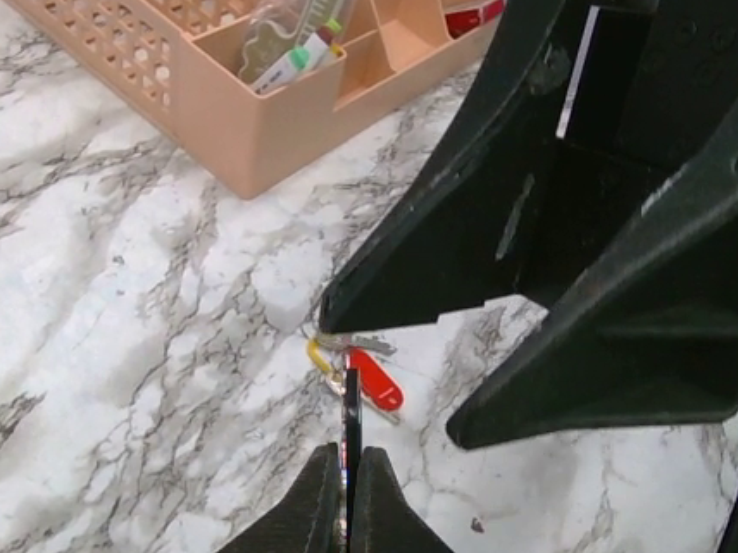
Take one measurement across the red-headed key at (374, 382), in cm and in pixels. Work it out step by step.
Real span ≈ 5.0 cm
Opposite edges: (347, 350), (398, 409)
Span in the image = √((398 - 347)² + (409 - 350)²) = 78 px
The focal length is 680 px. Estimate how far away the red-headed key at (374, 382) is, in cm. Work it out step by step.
Depth = focal length × real span / span in the image = 680 × 5.0 / 78 = 43.6 cm
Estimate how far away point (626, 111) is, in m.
0.179
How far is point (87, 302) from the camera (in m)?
0.404
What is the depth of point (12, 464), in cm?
34.7
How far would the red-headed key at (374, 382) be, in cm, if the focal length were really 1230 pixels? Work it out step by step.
Depth = focal length × real span / span in the image = 1230 × 5.0 / 78 = 78.8 cm
